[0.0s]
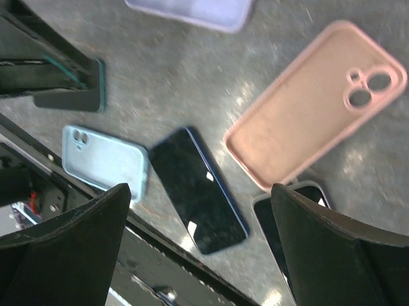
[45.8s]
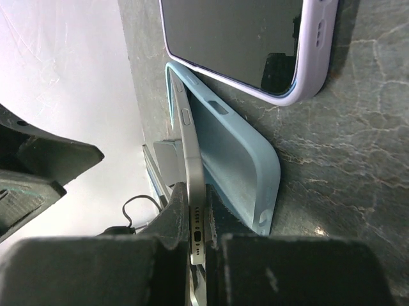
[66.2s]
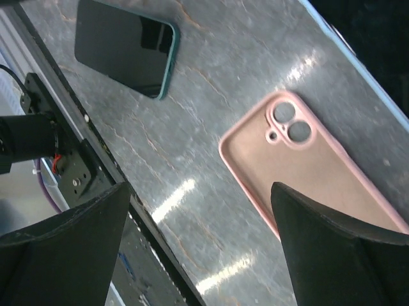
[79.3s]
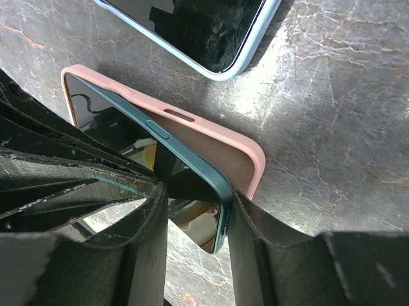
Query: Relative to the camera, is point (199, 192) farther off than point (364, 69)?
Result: yes
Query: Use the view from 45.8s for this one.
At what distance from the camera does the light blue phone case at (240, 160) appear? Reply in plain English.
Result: The picture puts the light blue phone case at (240, 160) at a depth of 146 millimeters.
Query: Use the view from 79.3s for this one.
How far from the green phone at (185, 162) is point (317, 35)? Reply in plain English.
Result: The 3D distance between point (317, 35) and the green phone at (185, 162) comes to 79 millimeters.
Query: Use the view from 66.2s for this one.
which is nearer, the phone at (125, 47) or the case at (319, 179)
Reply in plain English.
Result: Of the case at (319, 179) and the phone at (125, 47), the one nearer the lens is the case.
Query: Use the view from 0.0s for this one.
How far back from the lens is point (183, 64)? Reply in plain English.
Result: Point (183, 64) is at a depth of 276 millimeters.
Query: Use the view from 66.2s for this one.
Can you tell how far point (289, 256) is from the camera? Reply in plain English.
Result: Judging by eye, point (289, 256) is 120 millimeters from the camera.
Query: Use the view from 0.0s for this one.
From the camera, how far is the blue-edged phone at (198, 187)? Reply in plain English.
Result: The blue-edged phone at (198, 187) lies at roughly 282 millimeters from the camera.
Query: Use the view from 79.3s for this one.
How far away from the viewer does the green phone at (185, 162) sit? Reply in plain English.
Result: Relative to the camera, the green phone at (185, 162) sits at a depth of 125 millimeters.
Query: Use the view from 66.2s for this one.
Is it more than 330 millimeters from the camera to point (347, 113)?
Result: no
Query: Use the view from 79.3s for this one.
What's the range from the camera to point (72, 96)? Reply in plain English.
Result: In camera coordinates, point (72, 96) has a depth of 182 millimeters.
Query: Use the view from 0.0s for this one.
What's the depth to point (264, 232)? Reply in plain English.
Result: Along the camera's viewing axis, point (264, 232) is 255 millimeters out.
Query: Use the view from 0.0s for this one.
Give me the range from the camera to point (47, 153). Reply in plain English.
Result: The estimated depth of point (47, 153) from the camera is 414 millimeters.
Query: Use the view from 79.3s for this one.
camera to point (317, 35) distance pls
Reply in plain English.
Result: The depth of point (317, 35) is 99 millimeters.
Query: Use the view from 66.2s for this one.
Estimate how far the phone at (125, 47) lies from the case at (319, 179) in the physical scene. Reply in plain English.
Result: Measured point to point, the case at (319, 179) and the phone at (125, 47) are 220 millimeters apart.
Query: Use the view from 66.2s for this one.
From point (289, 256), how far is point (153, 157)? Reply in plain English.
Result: Straight-line distance, point (289, 256) to point (153, 157): 183 millimeters.
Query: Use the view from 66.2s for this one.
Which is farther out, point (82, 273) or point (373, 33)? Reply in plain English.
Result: Depth comparison of point (82, 273) and point (373, 33): the farther is point (373, 33).
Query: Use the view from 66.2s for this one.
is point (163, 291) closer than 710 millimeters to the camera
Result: yes
